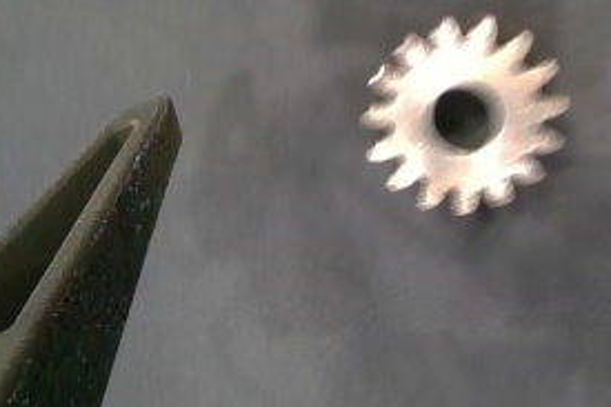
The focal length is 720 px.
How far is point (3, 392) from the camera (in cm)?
6.9
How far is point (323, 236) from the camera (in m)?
0.191
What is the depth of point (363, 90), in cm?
18.1
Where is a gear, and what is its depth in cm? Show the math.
Pixel: (454, 152)
Edge pixels: (409, 39), (514, 182)
Apparent span = sqrt((514 - 409)^2 + (182 - 39)^2) = 177 px
Physical span ≈ 4.1 cm
Distance from the camera = focal length * physical span / apparent span = 720 * 4.1 / 177 = 16.7 cm
